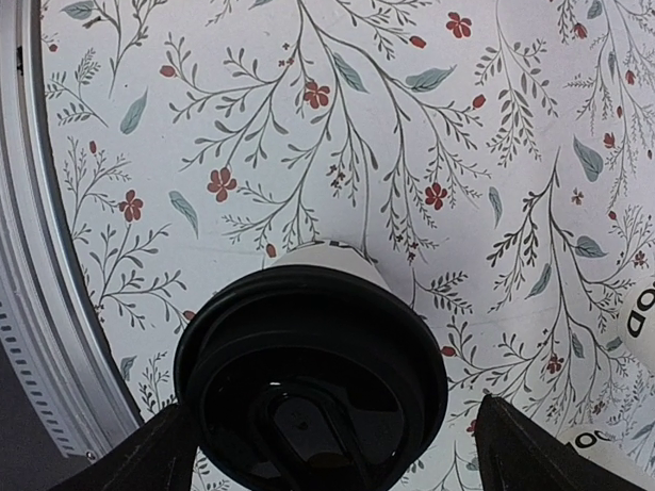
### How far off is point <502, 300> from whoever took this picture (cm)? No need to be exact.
Approx. 21 cm

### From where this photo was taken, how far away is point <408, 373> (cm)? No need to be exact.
Approx. 9 cm

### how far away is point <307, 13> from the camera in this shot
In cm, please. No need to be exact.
Approx. 18 cm

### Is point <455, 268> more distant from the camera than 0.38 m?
No

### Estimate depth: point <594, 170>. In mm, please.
Approx. 194 mm

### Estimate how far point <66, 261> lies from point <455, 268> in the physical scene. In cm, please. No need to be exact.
Approx. 26 cm

